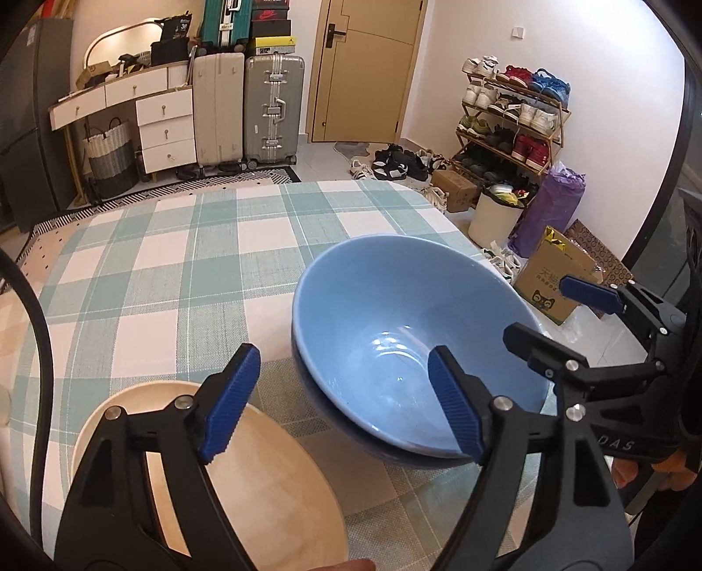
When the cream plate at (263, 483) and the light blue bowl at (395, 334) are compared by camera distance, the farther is the light blue bowl.
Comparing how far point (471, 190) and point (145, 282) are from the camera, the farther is point (471, 190).
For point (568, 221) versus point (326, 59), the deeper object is point (326, 59).
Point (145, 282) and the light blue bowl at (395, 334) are 36 centimeters apart.
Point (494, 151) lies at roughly 157 centimeters from the camera.
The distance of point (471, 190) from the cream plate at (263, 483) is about 198 centimeters.
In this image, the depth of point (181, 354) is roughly 26 centimeters.
